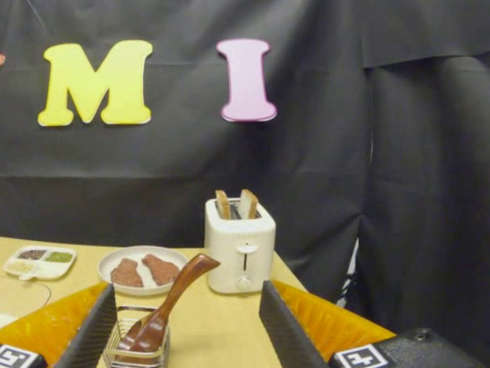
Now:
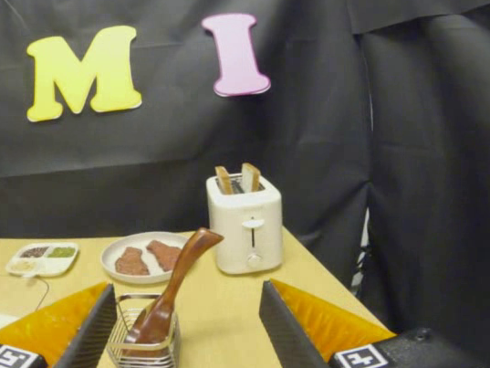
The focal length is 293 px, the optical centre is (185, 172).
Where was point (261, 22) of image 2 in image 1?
[274, 49]
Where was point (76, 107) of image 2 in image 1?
[86, 116]
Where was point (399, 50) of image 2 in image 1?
[407, 88]
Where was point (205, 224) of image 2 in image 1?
[200, 243]
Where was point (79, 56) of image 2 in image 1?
[94, 66]
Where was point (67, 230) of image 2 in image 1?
[66, 235]
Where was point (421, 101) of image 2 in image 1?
[420, 140]
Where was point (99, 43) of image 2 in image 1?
[115, 55]
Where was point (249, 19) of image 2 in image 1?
[263, 46]
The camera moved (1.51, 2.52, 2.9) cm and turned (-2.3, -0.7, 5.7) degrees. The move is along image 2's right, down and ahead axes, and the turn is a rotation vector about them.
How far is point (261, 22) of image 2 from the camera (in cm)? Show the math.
Match in image 1: (274, 49)
Lens distortion: too large to triangulate
Depth ≈ 78.0 cm
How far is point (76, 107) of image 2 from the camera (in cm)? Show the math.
Match in image 1: (86, 116)
Lens distortion: too large to triangulate
Depth ≈ 80.1 cm
